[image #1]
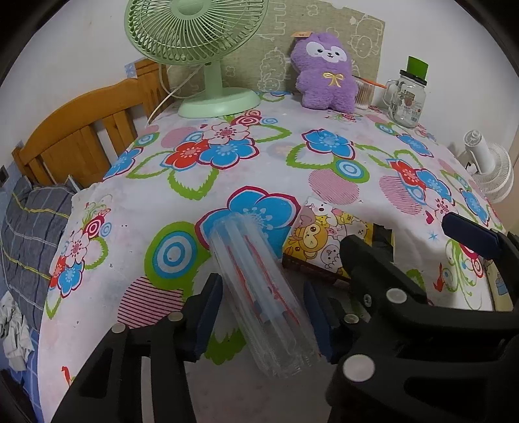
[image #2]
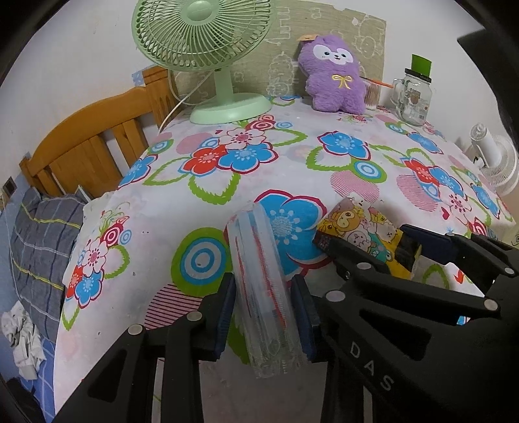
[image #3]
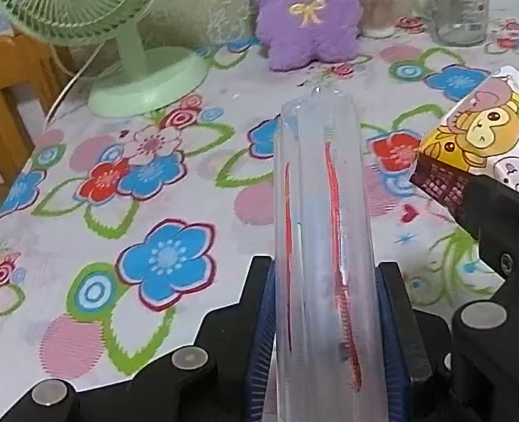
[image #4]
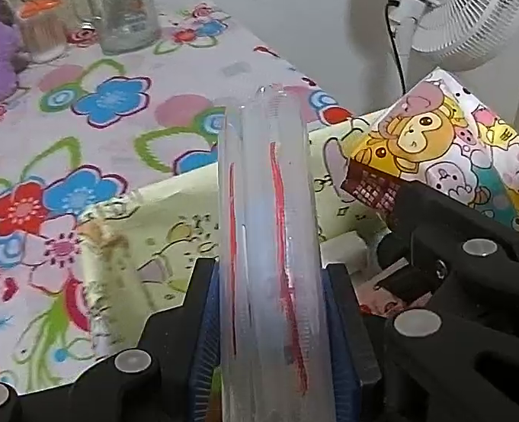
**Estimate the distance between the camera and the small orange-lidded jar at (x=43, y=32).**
Depth: 510 millimeters.

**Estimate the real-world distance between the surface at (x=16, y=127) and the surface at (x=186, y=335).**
Roughly 435 millimeters in a straight line.

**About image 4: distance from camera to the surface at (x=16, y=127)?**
Looks like 435 millimeters.

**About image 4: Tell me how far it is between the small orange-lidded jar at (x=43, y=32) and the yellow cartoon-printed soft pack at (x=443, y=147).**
Straight line: 541 millimeters.

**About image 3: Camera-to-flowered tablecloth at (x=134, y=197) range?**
I'd estimate 439 millimeters.

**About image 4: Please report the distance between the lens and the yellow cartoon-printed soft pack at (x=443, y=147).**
Estimated at 125 millimeters.

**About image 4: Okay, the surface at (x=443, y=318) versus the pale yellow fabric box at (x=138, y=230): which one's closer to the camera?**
Closer: the surface at (x=443, y=318)

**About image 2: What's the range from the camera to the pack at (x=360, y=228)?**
Around 122 millimeters.

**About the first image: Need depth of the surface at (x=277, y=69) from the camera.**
384 millimeters.

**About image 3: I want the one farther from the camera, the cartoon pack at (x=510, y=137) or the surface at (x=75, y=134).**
The surface at (x=75, y=134) is further.

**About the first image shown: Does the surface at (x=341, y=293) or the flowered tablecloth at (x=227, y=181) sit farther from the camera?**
That's the flowered tablecloth at (x=227, y=181).

